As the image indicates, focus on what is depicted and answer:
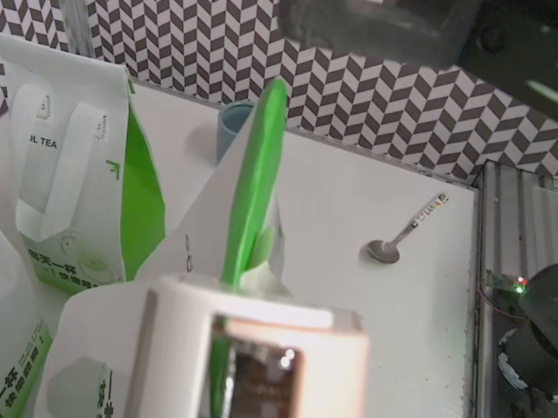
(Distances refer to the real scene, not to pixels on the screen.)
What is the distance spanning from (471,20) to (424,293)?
0.455 m

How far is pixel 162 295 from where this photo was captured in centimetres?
6.2

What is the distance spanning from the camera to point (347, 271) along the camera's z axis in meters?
0.561

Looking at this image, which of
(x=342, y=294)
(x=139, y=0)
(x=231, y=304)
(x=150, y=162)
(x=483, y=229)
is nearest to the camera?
(x=231, y=304)

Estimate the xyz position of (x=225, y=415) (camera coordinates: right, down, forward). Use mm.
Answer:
(-7, 25, 60)

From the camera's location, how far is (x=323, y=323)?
6.5 centimetres

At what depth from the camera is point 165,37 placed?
0.741 metres

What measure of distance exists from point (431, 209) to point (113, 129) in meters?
0.450

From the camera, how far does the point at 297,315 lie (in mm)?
64

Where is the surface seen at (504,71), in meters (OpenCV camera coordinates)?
(0.064, -0.039, 0.143)

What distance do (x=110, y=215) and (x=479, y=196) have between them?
0.520m

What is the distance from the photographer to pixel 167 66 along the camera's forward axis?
78.0 cm

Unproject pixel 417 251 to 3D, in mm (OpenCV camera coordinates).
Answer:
(163, 46, 599)

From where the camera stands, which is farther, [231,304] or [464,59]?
[464,59]

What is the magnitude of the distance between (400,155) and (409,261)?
0.240 m

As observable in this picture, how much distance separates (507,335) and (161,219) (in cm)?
37.9

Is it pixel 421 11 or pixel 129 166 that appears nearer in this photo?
pixel 421 11

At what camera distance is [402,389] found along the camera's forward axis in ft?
1.594

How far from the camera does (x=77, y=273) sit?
0.436 m

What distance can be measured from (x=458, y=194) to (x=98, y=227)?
496 mm

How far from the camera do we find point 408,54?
12.7 centimetres

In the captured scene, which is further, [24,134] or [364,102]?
[364,102]

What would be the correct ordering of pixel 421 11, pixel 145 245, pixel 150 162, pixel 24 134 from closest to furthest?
pixel 421 11
pixel 24 134
pixel 150 162
pixel 145 245
